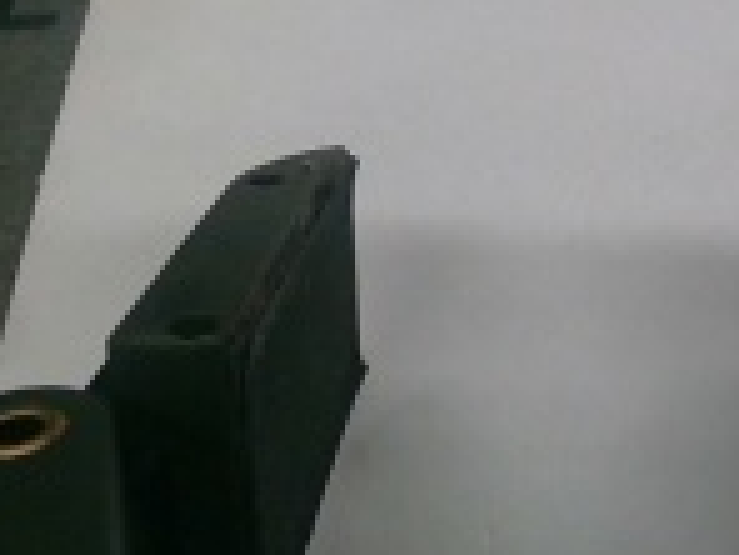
How much distance lies between the surface at (496, 417) and the surface at (706, 22), point to point? I need it in cm.
=> Approximately 6.2 centimetres
Which is further off, the surface at (631, 17) or the surface at (626, 457)?
=> The surface at (631, 17)
what depth is the surface at (536, 142) at
I need it in cm.
=> Approximately 13.4 centimetres
